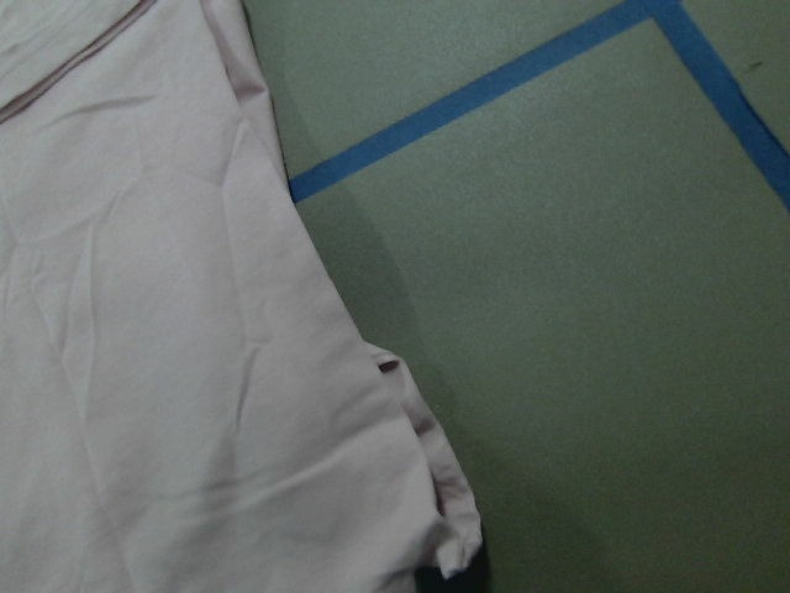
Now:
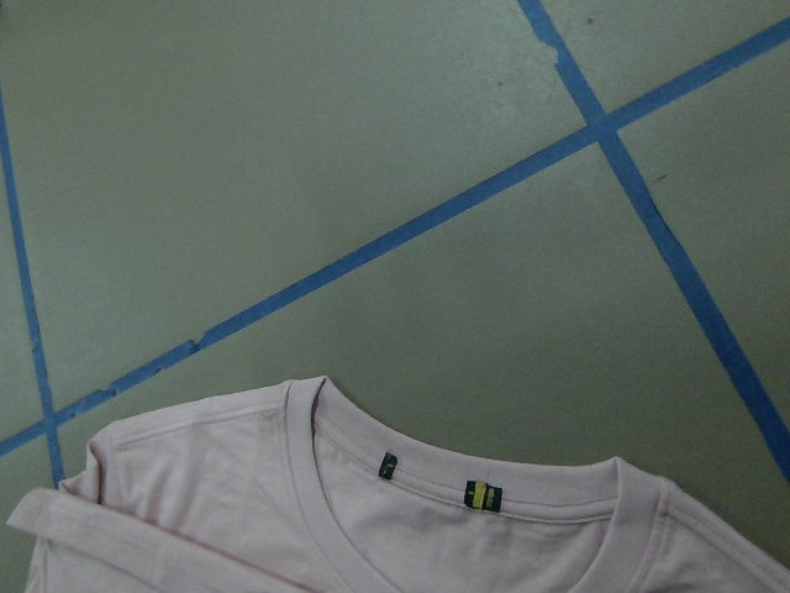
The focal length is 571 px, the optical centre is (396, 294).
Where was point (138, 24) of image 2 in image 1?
out of view
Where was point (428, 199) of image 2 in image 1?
[395, 107]
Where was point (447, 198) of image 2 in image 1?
[424, 104]
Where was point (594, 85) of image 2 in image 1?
out of view
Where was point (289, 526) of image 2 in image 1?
out of view
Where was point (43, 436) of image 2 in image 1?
out of view
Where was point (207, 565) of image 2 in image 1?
out of view
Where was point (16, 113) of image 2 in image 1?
out of view
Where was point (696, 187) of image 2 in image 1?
out of view
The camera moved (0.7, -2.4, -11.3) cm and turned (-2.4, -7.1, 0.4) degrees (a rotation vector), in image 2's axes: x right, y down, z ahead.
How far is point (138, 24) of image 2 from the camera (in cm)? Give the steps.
Match in image 1: out of view, so can't triangulate
Estimated depth ≈ 43.6 cm
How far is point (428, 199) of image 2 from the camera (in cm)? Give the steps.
Match in image 1: (395, 107)
Lens distortion: small
Corrected for the turn = (395, 107) rotated by (2.4, 7.1, -0.4) degrees = (465, 78)
Shift in y = 78 - 199 = -121 px
Pixels from centre = 78 - 294 = -216 px
Depth = (focal length × move down - pixels from centre × move ahead) / shift = (571 × (-2.4) - (-216) × (-11.3)) / (-121) = (-1370.4 - 2440.8) / (-121) = -3811.2 / (-121) = 31.5 cm
